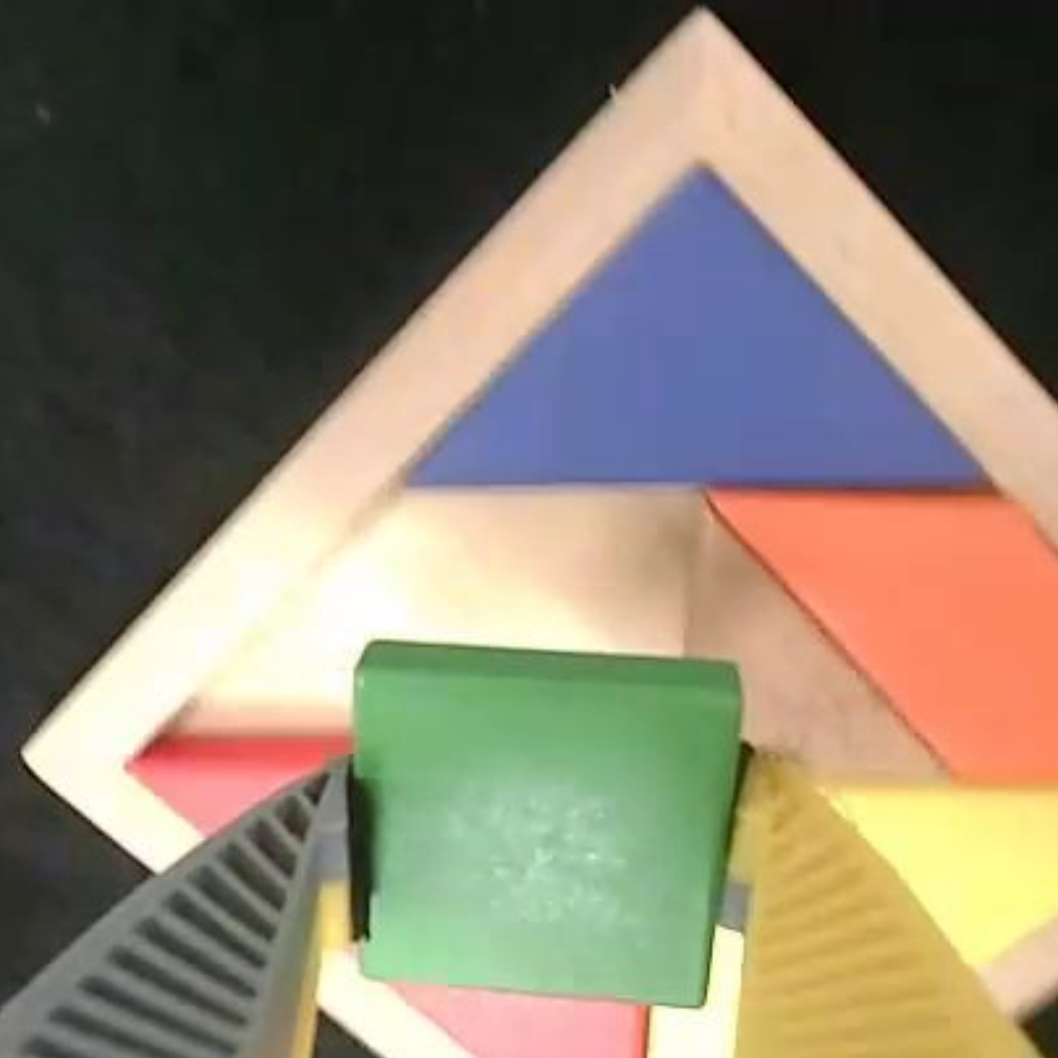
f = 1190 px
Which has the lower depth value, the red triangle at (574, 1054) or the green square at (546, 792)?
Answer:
the green square
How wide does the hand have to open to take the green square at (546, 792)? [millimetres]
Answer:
around 36 millimetres
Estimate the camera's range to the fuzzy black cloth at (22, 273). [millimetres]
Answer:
around 137 millimetres
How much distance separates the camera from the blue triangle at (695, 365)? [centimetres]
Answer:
around 13.4 centimetres
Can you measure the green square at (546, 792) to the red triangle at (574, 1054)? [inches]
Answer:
around 2.6 inches
